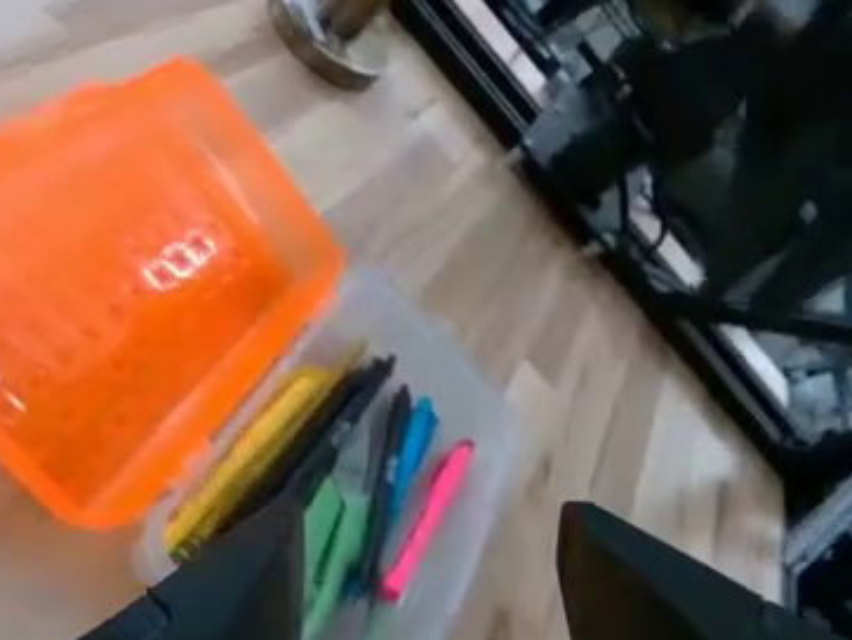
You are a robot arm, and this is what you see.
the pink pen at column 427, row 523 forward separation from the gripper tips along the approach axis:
23.8 centimeters
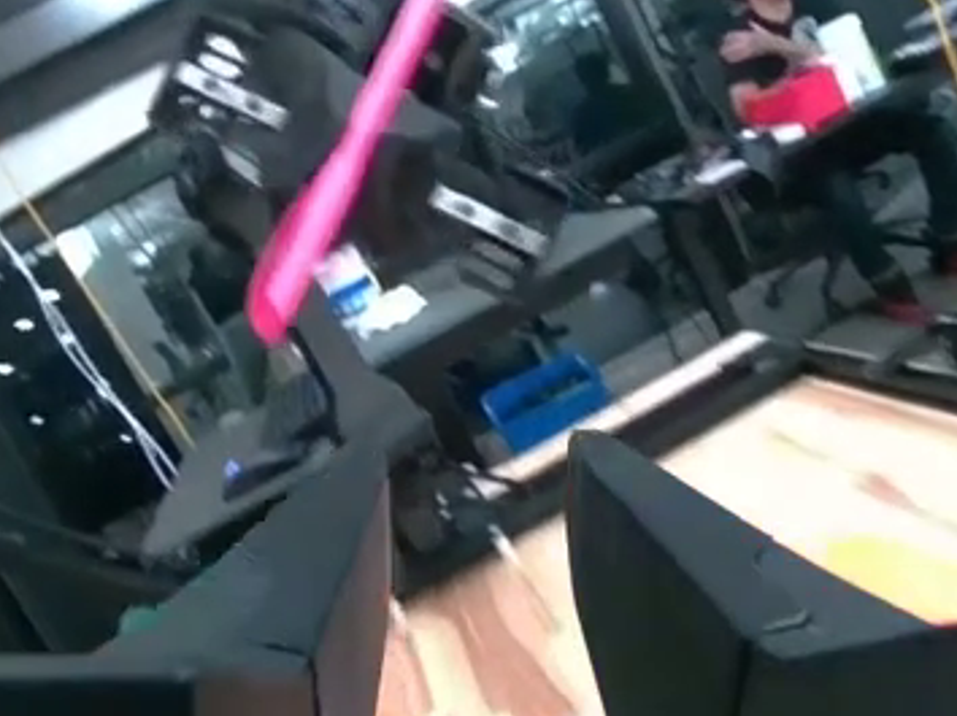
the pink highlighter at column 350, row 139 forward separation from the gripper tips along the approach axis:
22.9 centimeters
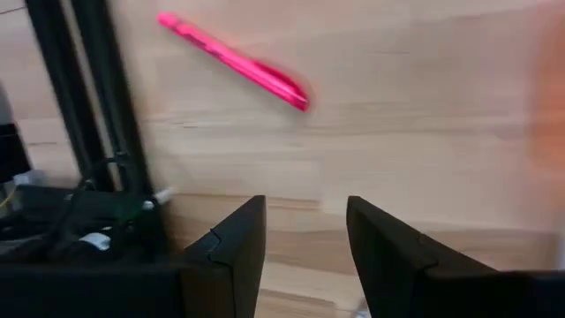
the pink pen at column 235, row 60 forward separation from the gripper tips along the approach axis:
12.4 centimeters
